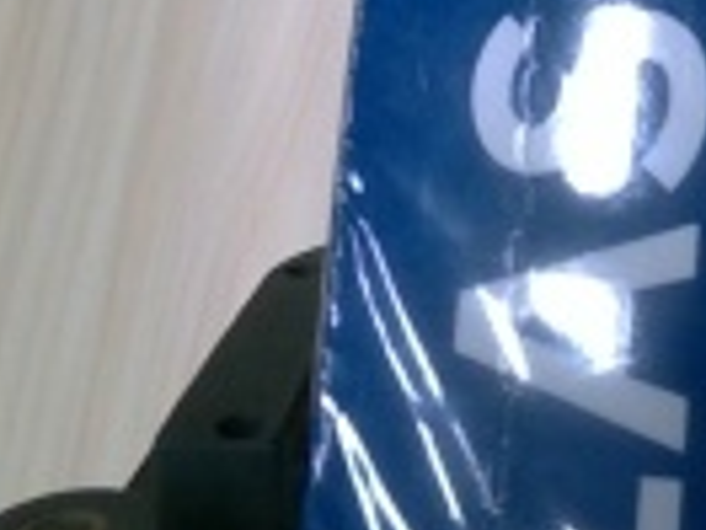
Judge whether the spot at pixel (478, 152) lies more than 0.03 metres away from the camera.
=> Yes
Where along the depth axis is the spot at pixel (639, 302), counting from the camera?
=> 0.062 metres
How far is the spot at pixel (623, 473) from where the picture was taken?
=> 0.062 metres
